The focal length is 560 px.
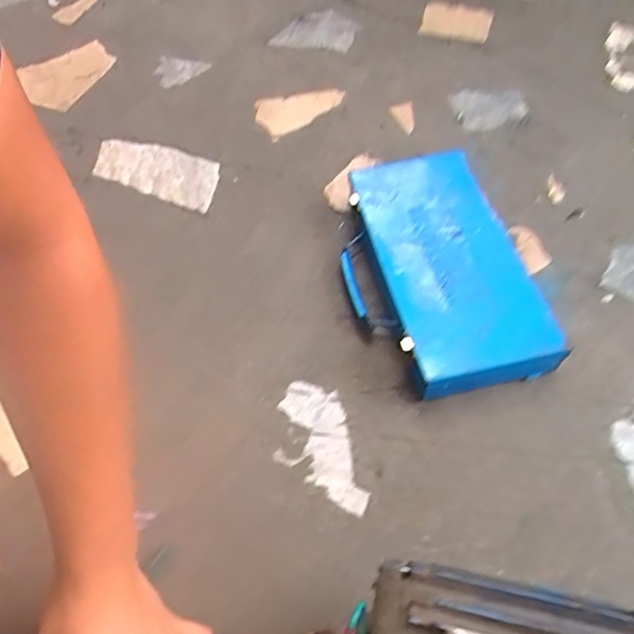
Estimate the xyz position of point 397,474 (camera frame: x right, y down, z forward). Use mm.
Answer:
(78, 151, 534)

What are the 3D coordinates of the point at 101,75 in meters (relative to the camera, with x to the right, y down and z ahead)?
(-0.354, -0.397, 0.913)

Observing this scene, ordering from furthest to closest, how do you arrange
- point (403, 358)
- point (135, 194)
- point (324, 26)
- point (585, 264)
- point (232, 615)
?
point (324, 26)
point (135, 194)
point (585, 264)
point (403, 358)
point (232, 615)

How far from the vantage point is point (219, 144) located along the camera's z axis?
2.714 ft

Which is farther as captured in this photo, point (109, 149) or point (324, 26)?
point (324, 26)

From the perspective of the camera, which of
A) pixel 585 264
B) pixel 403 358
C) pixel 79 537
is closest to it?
pixel 79 537

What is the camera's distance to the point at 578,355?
0.59 meters

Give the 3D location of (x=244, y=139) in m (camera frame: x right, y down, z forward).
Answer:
(-0.107, -0.263, 0.823)

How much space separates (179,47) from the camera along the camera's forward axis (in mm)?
952

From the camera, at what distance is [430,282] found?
0.58 m

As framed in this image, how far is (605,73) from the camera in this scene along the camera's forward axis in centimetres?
89.4

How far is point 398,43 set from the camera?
101.0 centimetres

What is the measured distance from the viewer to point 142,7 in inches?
41.37

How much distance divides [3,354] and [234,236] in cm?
39.7

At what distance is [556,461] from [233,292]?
1.298 ft

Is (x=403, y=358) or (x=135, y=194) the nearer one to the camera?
(x=403, y=358)

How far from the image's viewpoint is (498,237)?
0.63 m

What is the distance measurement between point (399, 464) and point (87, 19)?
98.6cm

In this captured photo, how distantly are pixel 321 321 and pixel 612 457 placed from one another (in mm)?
325

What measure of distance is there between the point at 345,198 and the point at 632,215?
36.3cm

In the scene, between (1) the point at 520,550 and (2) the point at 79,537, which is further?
(1) the point at 520,550

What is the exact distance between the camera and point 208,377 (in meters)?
0.59

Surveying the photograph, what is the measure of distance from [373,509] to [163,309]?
0.33 metres
